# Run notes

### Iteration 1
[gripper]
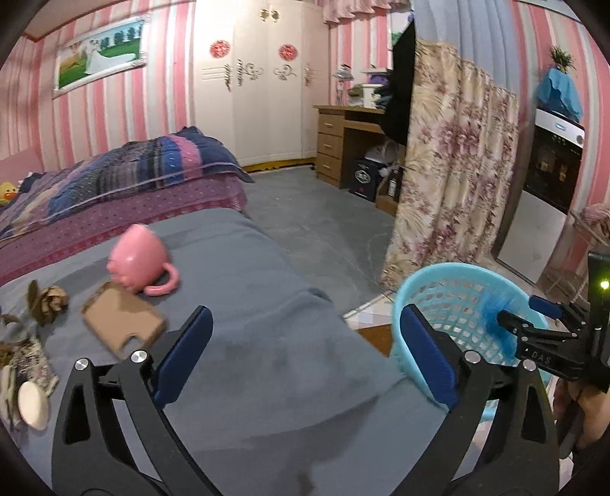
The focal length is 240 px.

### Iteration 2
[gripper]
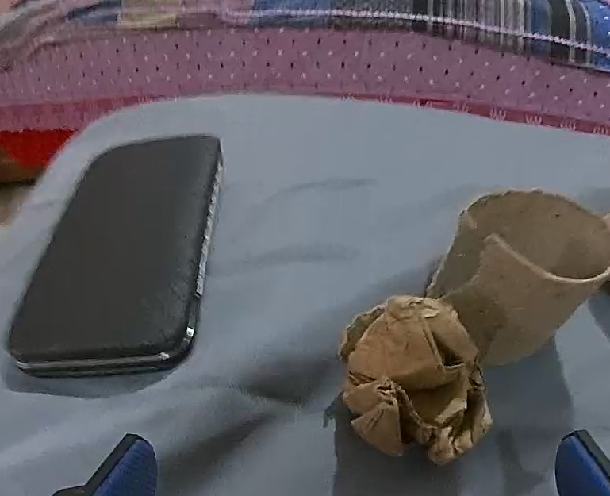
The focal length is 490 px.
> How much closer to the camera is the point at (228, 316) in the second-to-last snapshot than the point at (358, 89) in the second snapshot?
0.71 m

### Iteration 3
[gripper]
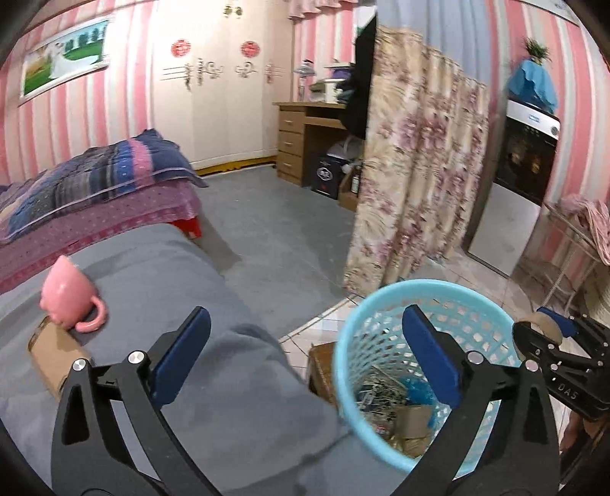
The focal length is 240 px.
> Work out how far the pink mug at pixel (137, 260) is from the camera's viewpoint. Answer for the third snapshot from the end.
approximately 0.24 m
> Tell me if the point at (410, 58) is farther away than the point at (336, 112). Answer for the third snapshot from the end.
nope
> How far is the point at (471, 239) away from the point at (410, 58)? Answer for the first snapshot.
approximately 0.97 m
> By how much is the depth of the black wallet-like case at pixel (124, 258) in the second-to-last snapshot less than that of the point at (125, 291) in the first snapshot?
0.05 m
